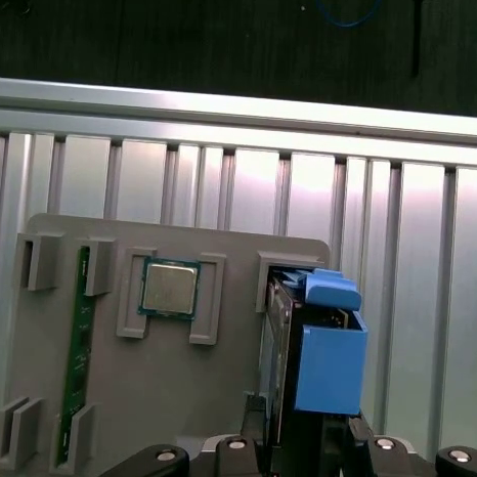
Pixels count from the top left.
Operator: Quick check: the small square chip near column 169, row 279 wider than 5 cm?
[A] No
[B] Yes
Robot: A
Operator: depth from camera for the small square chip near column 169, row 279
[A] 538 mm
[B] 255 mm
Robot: B
